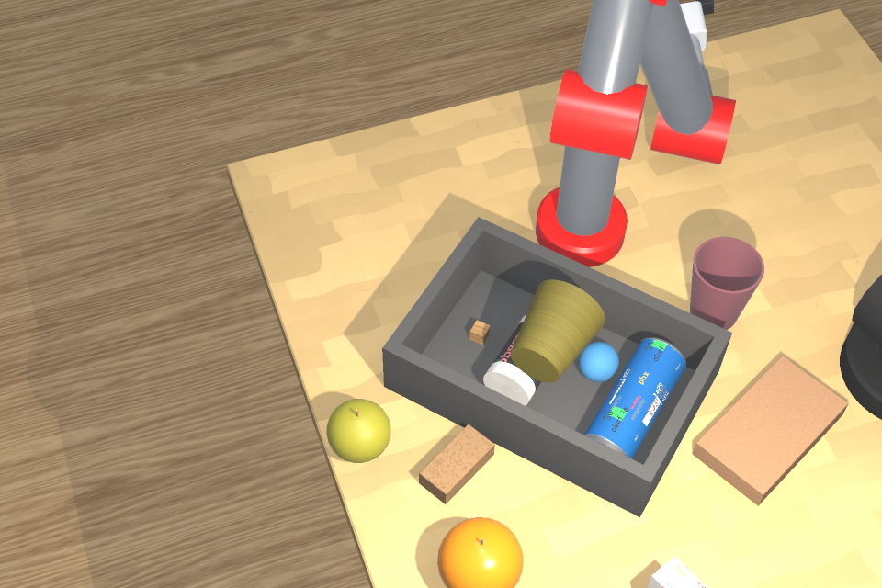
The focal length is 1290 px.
Input: What is the depth value of the box near (769, 430)?
Output: 4.3 ft.
Input: The cup near (724, 273): less than 9 ft from camera?
Output: Yep.
Input: What's the distance from my viewpoint to the can near (638, 396)?
Output: 4.3 ft.
Input: Say the depth of the spot at (568, 364).
Output: 4.2 ft.
Input: So which is further, the spot at (356, 563) or the spot at (707, 96)?
Output: The spot at (356, 563).
Input: Verify: the spot at (182, 240) has smaller depth from the camera than the cube near (480, 333).
Output: Nope.
